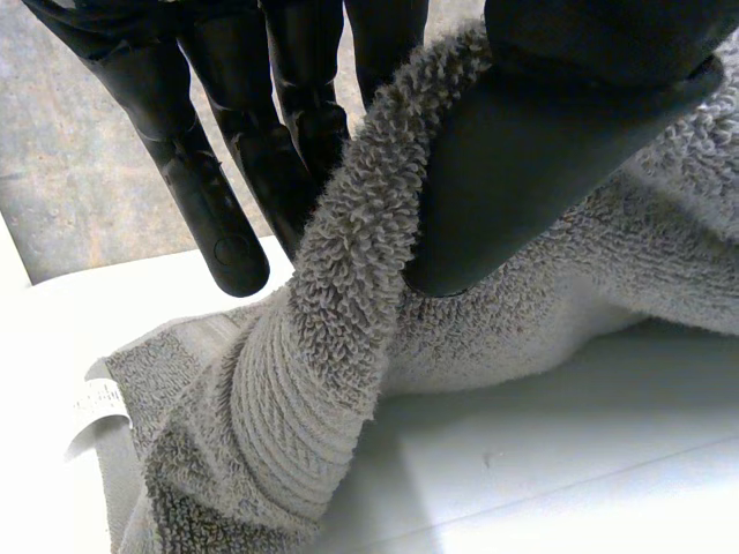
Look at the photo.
Prompt: the depth at the spot at pixel (131,214)?
[1] 12.6 inches
[2] 24.4 inches
Response: [2] 24.4 inches

Prompt: camera to the spot at pixel (121,161) distance pls
[1] 23.5 inches
[2] 39.1 inches
[3] 108.5 inches
[4] 65.2 inches
Response: [1] 23.5 inches

Prompt: Is the spot at pixel (164,187) more than 12 inches from where the picture was taken?
[1] No
[2] Yes
Response: [2] Yes

Prompt: What's the depth of the spot at pixel (30,21) in this frame?
[1] 139.5 inches
[2] 74.1 inches
[3] 20.9 inches
[4] 39.4 inches
Response: [3] 20.9 inches

Prompt: Compute the depth of the spot at pixel (164,201) in camera coordinates.
[1] 180.2 inches
[2] 47.7 inches
[3] 92.7 inches
[4] 24.5 inches
Response: [4] 24.5 inches

Prompt: what is distance of the spot at pixel (109,188) to the camera
[1] 16.0 inches
[2] 23.8 inches
Response: [2] 23.8 inches

Prompt: The spot at pixel (61,49) is how far from the spot at pixel (131,214)?
[1] 16.6 inches
[2] 8.2 inches
Response: [2] 8.2 inches

Prompt: Estimate the distance that separates the spot at pixel (30,21) and the spot at pixel (164,187).
[1] 4.9 inches
[2] 2.6 inches
[3] 17.0 inches
[4] 9.1 inches
Response: [4] 9.1 inches

